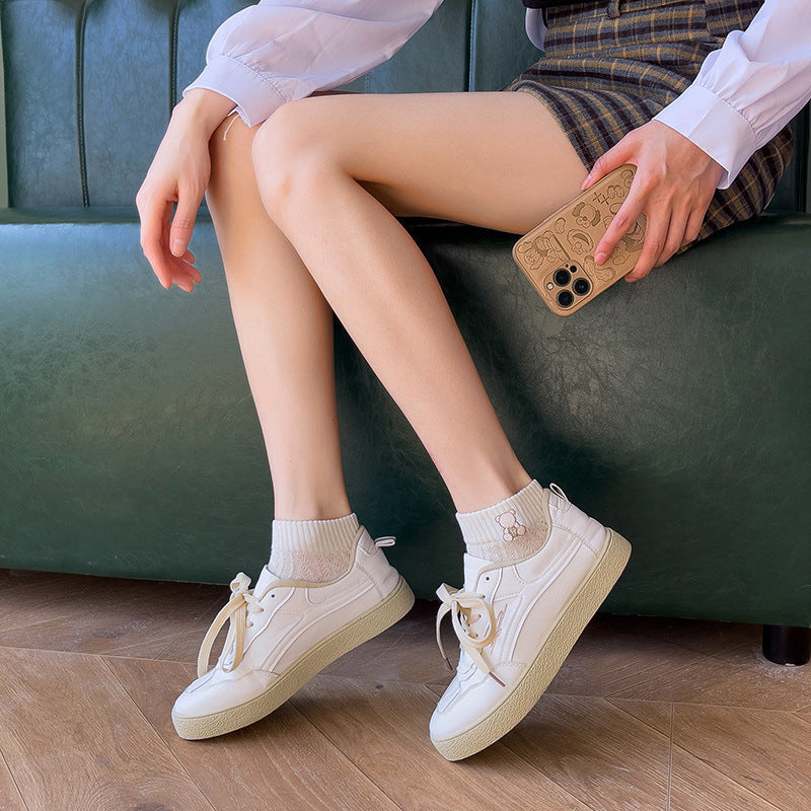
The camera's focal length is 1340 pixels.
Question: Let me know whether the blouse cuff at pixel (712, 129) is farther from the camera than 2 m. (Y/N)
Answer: N

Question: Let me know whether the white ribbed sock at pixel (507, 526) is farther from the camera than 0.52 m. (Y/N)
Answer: Y

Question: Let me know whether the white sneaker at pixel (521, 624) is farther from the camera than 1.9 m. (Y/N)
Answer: N

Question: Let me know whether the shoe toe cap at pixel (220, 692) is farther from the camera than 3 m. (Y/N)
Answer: N

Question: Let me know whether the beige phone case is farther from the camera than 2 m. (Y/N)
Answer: N

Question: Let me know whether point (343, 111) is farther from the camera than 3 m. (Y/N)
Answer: N

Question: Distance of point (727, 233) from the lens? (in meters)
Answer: 1.27

